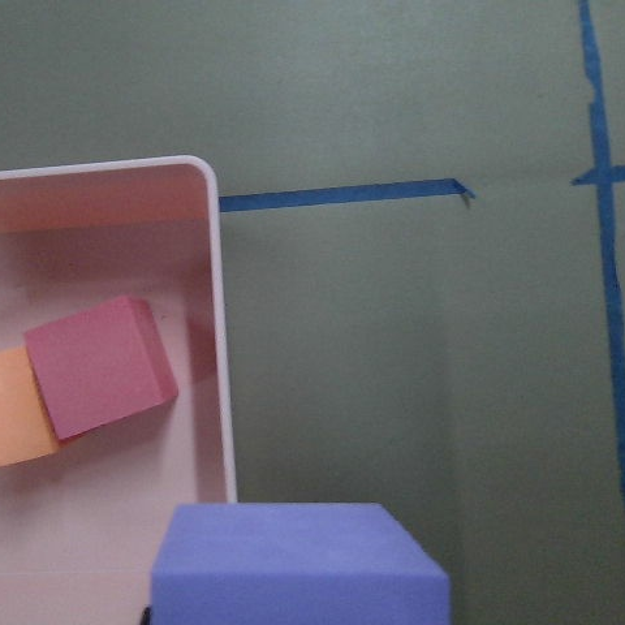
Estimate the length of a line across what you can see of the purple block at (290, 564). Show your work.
Physical size ≈ 6.0 cm
Endpoints: (155, 564), (438, 564)
Size in pixels = 438 - 155 = 283 px
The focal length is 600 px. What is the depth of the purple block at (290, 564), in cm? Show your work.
Distance from the camera = focal length * physical size / size in pixels = 600 * 6.0 / 283 = 12.7 cm
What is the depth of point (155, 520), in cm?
38.1
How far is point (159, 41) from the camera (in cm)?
39.0
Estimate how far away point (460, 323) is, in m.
0.373
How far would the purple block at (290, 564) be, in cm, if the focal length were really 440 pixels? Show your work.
Distance from the camera = focal length * physical size / size in pixels = 440 * 6.0 / 283 = 9.3 cm
